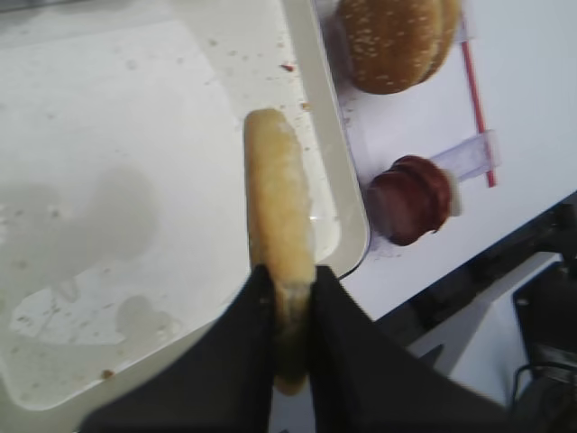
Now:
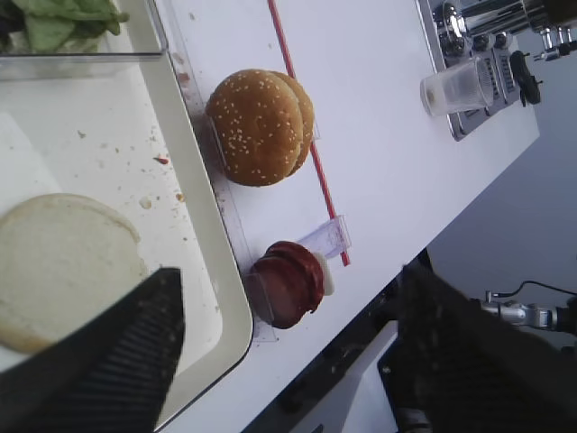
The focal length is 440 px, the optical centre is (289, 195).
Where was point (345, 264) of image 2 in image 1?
[490, 185]
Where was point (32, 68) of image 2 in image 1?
out of view
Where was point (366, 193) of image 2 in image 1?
[529, 106]
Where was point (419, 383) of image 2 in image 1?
on the gripper
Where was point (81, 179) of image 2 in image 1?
[211, 86]
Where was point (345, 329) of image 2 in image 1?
[480, 255]
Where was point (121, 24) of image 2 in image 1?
out of view
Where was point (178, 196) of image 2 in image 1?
[302, 105]
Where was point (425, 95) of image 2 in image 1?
out of view
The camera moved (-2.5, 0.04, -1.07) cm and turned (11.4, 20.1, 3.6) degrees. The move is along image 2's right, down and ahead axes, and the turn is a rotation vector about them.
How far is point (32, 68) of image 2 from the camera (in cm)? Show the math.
Same point in image 1: out of view, so can't triangulate
Depth ≈ 25.0 cm
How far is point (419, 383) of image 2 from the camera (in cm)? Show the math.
Same point in image 1: it moves with the camera, so can't triangulate
Depth ≈ 10.6 cm
